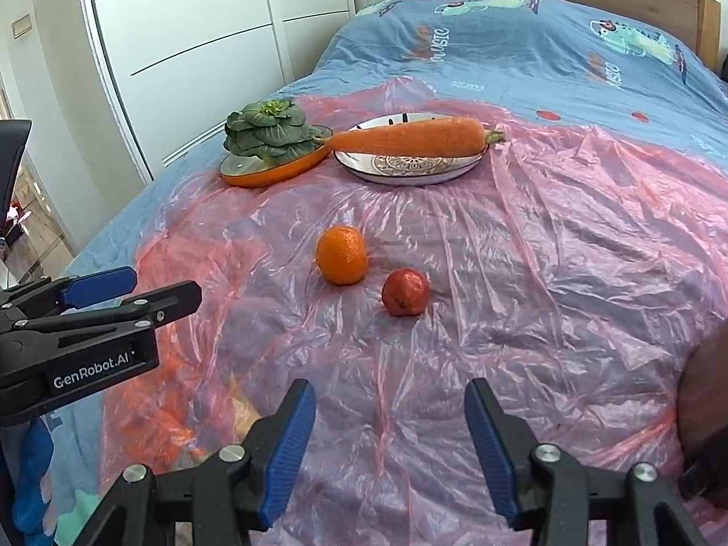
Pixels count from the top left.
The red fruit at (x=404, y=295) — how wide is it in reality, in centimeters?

3.2 cm.

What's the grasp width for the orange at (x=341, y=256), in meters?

0.040 m.

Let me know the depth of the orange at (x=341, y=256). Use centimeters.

25.8 cm.

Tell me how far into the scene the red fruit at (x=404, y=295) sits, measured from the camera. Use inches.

9.0 in.

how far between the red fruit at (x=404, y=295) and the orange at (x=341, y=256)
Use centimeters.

6.1 cm.

